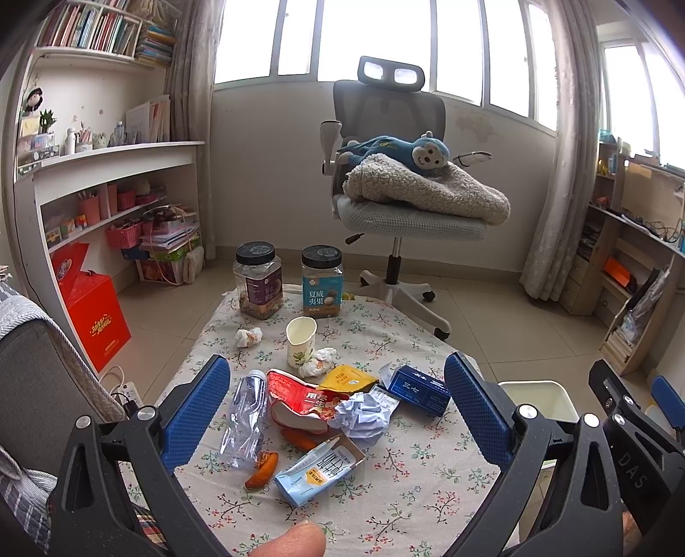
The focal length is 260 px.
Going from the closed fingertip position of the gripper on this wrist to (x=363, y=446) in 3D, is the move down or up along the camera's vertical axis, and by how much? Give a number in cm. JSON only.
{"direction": "down", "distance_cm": 19.6}

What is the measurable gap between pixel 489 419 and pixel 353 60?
5.183 feet

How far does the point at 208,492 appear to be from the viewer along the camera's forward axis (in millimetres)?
244

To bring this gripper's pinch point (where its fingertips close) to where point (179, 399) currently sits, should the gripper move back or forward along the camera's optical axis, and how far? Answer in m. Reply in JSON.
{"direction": "back", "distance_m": 0.053}

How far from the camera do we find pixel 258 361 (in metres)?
0.497

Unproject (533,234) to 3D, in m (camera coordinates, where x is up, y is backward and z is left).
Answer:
(0.327, -1.364, -1.287)

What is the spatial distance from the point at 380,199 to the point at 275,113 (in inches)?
37.08

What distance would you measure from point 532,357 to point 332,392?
3.292 ft

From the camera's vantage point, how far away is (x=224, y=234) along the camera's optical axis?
148.6 centimetres

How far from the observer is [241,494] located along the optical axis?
254 millimetres

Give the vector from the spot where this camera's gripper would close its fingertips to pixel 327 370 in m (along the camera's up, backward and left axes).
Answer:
(-0.133, -0.361, 0.019)

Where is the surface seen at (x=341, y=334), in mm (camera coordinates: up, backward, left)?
(-115, -589, -10)

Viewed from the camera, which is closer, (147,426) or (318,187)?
(147,426)

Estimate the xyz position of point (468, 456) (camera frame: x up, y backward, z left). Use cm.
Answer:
(-27.5, -31.6, -20.9)

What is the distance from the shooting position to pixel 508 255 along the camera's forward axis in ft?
4.760

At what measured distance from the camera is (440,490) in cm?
27.0

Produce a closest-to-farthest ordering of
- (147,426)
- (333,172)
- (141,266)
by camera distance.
1. (147,426)
2. (333,172)
3. (141,266)

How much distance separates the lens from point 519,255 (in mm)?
1437

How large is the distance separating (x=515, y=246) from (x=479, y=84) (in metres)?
1.042

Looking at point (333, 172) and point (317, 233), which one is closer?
point (333, 172)

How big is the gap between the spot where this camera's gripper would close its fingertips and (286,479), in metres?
0.256

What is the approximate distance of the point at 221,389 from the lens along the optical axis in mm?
102

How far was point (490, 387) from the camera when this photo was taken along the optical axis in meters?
0.083

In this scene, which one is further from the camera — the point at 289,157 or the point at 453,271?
the point at 453,271

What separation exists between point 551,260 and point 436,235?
1049 mm

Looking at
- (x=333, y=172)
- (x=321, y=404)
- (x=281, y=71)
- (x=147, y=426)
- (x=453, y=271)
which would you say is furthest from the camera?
(x=453, y=271)

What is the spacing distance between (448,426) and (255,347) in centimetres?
41.2
